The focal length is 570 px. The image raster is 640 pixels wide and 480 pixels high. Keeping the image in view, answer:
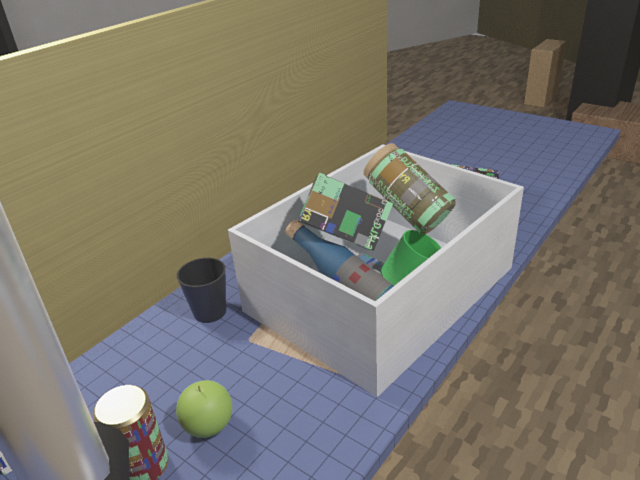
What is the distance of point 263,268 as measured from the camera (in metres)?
0.882

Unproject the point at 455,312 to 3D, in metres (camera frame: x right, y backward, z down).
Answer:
(0.221, -0.929, 0.119)

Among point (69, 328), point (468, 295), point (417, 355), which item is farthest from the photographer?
point (69, 328)

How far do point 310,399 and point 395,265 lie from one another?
264mm

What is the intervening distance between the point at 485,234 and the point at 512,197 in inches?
3.43

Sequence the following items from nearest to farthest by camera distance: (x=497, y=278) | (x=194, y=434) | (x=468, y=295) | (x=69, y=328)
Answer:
(x=194, y=434) < (x=468, y=295) < (x=497, y=278) < (x=69, y=328)

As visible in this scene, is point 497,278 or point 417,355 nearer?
point 417,355

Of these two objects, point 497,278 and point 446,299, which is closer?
point 446,299

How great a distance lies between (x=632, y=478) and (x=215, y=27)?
1.523m

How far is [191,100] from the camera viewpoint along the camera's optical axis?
1265mm

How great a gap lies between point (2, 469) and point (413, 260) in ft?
2.140

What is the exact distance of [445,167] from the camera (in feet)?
3.436

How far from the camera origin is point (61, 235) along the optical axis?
1.104 m

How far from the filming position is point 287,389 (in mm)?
844

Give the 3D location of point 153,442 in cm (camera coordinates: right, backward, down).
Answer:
(-20.6, -70.2, 25.0)

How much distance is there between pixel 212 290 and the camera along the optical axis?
935mm

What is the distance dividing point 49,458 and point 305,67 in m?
1.258

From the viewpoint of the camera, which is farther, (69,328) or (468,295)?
(69,328)

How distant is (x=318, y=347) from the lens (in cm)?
87.3

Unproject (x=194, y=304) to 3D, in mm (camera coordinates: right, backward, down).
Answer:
(-210, -951, 108)

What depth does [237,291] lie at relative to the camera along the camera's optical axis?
104.7 cm

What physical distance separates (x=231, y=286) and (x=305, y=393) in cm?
30.2

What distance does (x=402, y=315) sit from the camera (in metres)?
0.791
